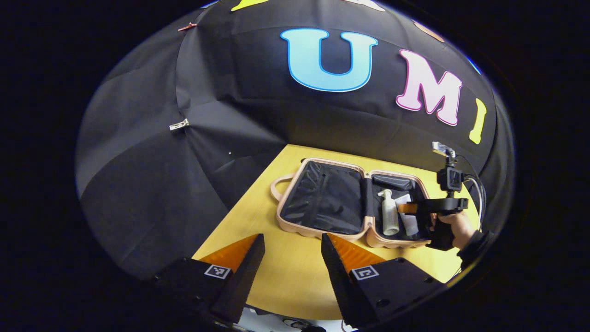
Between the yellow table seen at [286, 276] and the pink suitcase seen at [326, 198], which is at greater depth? pink suitcase
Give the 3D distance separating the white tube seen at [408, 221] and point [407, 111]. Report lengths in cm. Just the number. 44.6
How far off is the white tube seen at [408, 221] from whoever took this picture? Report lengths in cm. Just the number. 32.0
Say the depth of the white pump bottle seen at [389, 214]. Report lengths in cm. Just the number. 35.7
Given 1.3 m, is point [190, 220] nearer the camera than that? yes
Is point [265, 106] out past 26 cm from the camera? yes
